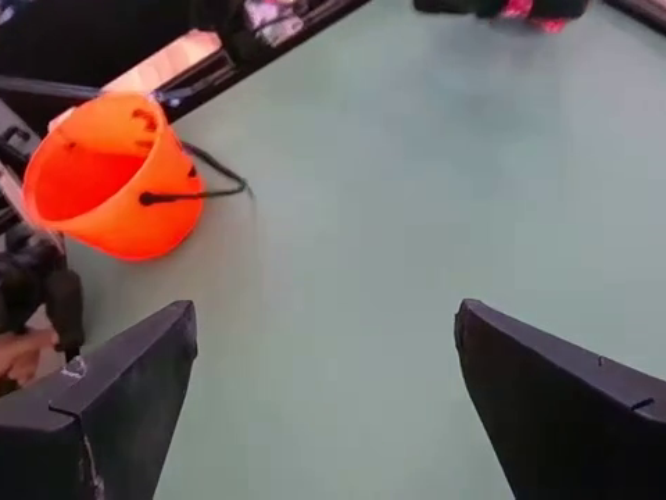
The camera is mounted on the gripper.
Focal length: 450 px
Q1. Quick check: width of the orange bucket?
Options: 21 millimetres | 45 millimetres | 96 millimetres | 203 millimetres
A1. 203 millimetres

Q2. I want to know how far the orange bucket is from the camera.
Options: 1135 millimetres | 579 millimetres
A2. 579 millimetres

